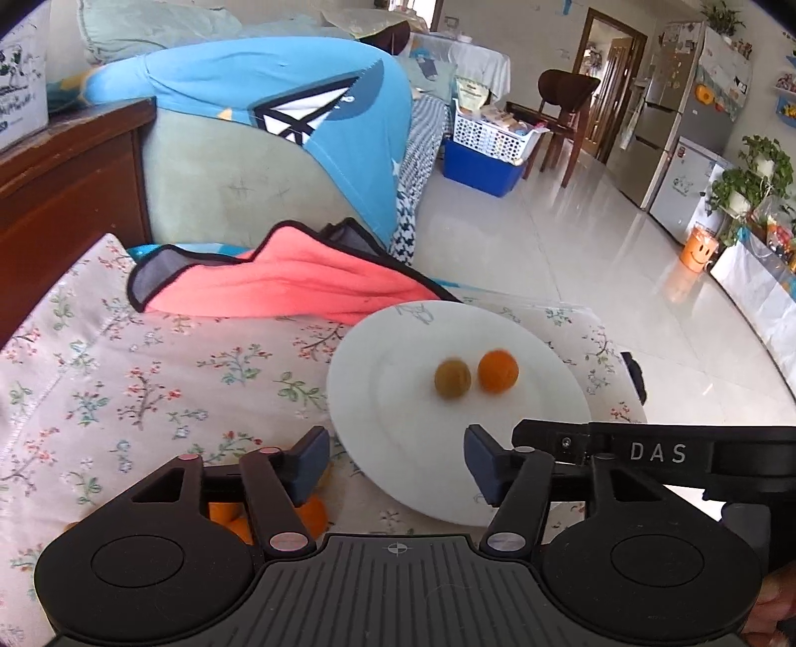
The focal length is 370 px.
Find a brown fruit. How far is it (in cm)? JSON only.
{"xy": [451, 378], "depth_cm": 26.5}
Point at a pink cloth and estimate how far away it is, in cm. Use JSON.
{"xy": [297, 274], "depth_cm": 31.2}
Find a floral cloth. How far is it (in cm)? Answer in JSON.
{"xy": [106, 389], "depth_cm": 21.7}
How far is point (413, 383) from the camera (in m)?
0.274
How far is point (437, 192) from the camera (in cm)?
151.7
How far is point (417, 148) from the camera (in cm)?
78.2
